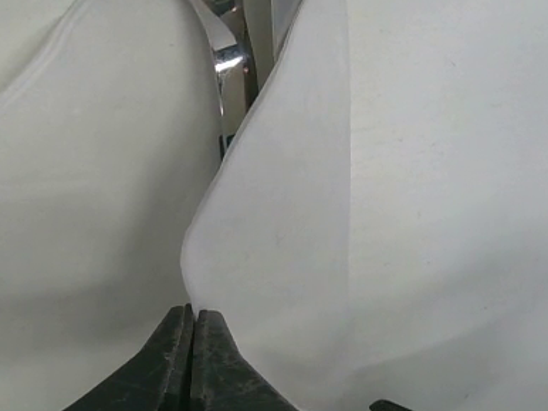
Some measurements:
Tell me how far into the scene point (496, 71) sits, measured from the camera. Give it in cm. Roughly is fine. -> 21 cm
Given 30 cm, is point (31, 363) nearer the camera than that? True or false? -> true
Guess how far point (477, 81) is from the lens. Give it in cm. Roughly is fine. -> 20 cm
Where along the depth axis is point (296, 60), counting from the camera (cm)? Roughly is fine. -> 16 cm
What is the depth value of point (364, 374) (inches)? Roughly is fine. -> 9 in
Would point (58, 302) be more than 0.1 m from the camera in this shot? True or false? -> true
